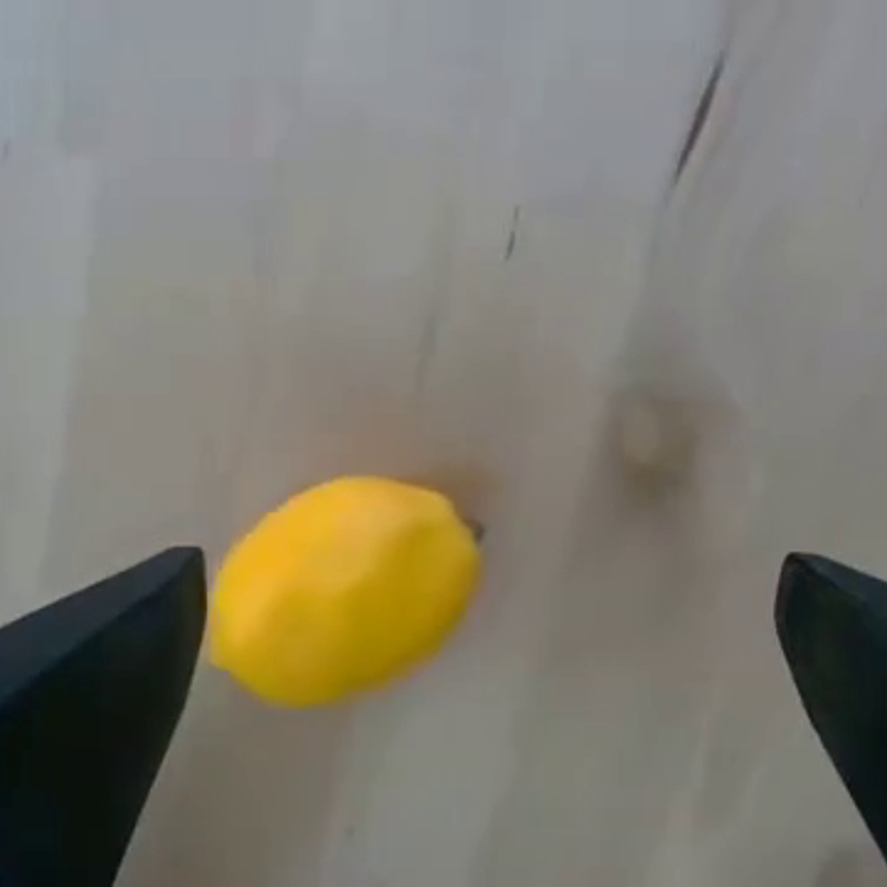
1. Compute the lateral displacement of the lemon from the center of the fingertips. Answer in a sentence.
It comes to 0.8 inches left.
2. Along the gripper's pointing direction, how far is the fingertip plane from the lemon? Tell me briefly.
2.3 inches from the fingertips.
